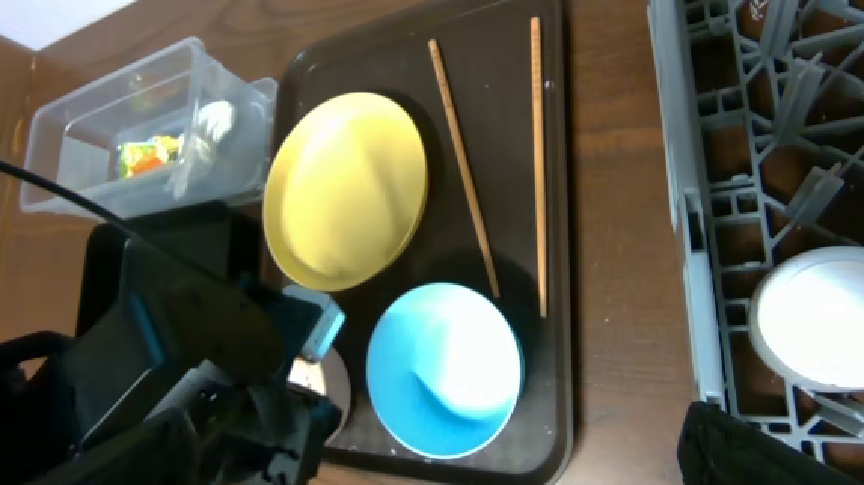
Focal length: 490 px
**remaining end effector advance to the yellow plate at pixel (344, 204)?**
367 mm

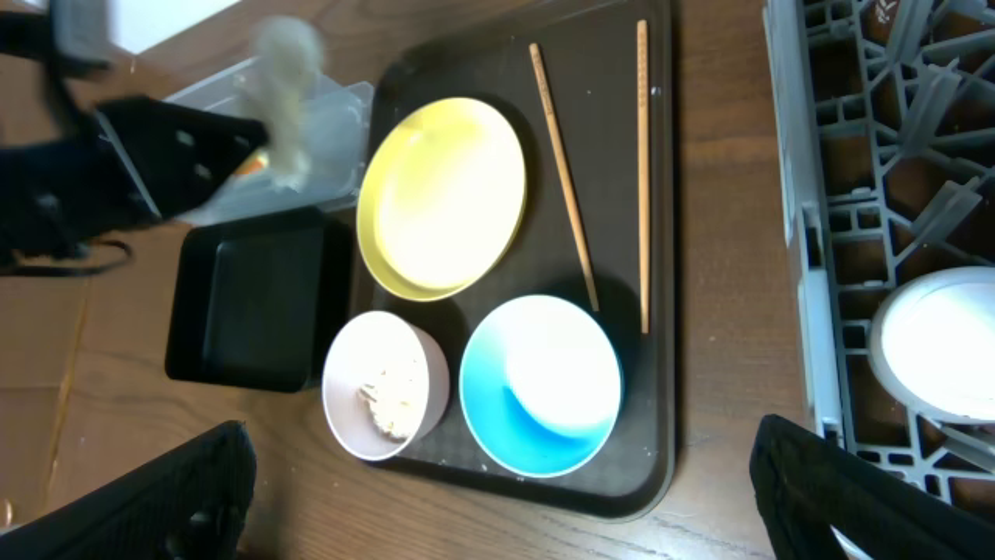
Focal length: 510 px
**remaining end effector advance to the black tray at pixel (471, 64)?**
437 mm

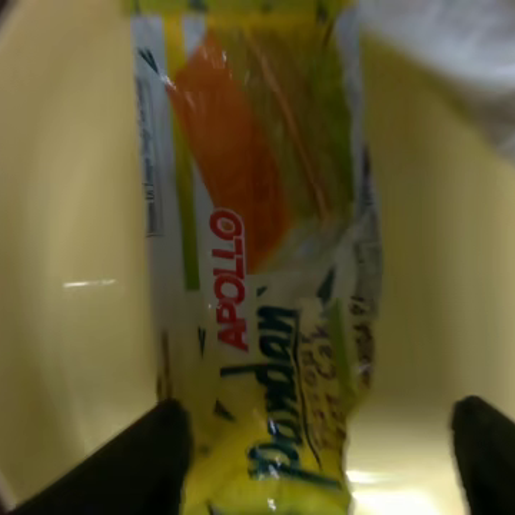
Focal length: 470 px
**remaining end effector advance to the snack wrapper at pixel (263, 223)?**
22 mm

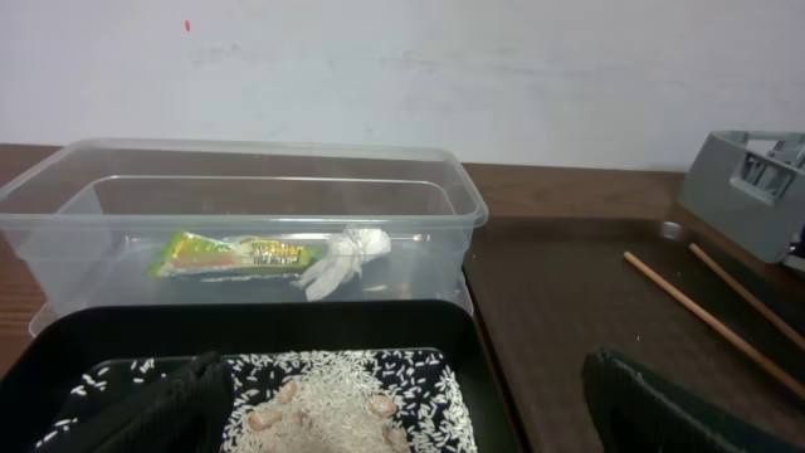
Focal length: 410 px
**remaining end effector advance to the black tray at pixel (105, 334)?**
133 mm

